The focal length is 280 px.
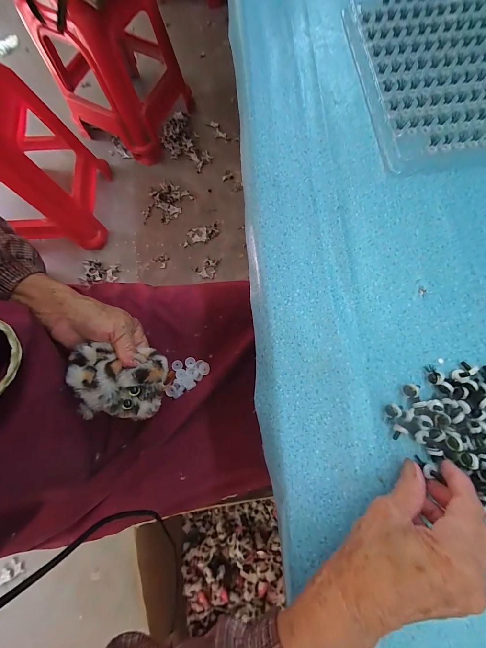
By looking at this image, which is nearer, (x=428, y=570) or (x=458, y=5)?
(x=428, y=570)

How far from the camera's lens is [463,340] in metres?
0.282

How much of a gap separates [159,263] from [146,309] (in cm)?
72.4

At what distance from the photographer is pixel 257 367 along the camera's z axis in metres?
0.308

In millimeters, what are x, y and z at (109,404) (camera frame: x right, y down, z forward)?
(-145, 86, 310)

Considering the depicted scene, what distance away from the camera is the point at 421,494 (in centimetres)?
23.4

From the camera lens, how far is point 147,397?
13.01 inches

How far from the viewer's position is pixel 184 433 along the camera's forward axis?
0.399 m

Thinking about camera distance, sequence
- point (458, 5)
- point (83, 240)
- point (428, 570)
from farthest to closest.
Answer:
point (83, 240) > point (458, 5) > point (428, 570)

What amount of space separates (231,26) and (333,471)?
1.876 feet

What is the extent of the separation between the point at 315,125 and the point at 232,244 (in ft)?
2.547

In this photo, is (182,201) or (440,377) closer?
(440,377)

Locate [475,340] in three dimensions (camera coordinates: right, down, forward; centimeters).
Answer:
(23.9, 1.7, 28.2)

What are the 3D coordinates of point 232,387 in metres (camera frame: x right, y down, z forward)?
(-0.015, 0.091, 0.410)

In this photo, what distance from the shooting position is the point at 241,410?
0.406 meters

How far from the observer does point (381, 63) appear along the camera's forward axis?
0.325 metres

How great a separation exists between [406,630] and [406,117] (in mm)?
516

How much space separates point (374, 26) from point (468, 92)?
5.81 inches

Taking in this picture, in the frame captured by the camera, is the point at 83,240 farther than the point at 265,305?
Yes

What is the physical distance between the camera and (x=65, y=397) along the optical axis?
0.310 m

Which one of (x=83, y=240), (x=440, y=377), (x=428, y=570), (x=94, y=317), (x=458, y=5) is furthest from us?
(x=83, y=240)

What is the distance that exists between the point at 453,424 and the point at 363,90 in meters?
0.396

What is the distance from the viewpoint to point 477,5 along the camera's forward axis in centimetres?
33.8
